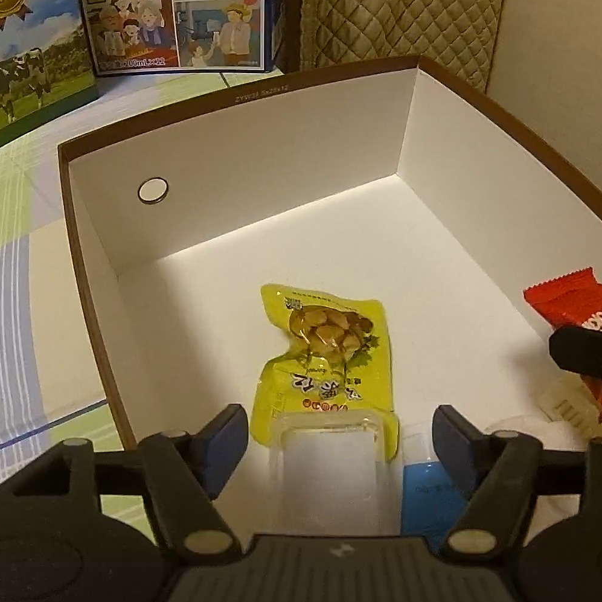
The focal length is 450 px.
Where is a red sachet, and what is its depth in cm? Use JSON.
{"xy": [573, 299], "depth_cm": 17.3}
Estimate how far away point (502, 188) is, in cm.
27.3
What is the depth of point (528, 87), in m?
0.699
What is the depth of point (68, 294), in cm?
28.1
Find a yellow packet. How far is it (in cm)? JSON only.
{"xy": [335, 365], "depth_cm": 25.1}
